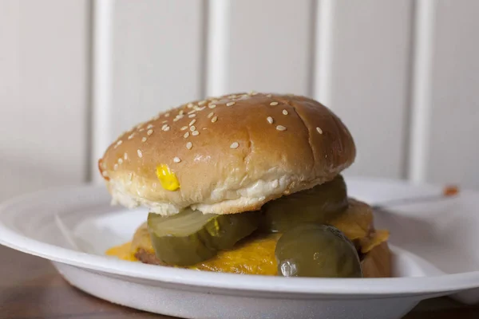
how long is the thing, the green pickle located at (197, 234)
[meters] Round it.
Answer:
0.04 metres
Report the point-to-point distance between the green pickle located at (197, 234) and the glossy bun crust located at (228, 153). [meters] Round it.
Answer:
0.03 metres
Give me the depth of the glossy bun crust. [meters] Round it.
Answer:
0.33 metres
